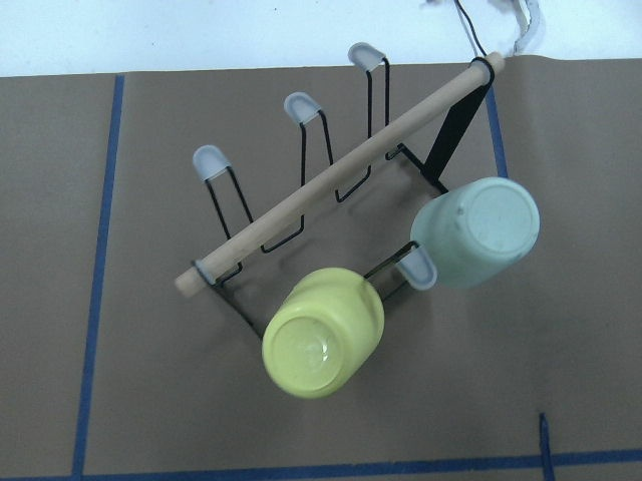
Input: depth of the wooden dowel
Use cm. No need to be exact. Answer in a sentence.
Output: I'd estimate 28 cm.
Input: Tell me how wide the green cup at pixel (324, 331) is. Use cm. No need to be exact. Tell me briefly.
Output: Maybe 6 cm.
